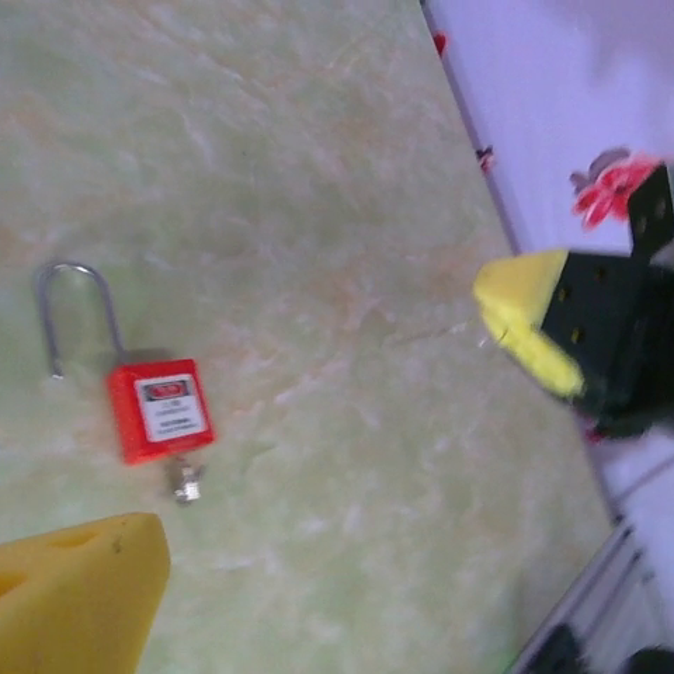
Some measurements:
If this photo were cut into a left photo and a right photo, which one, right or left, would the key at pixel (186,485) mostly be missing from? right
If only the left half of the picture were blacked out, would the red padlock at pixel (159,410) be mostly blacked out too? yes
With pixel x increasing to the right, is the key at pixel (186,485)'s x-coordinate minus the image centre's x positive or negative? negative
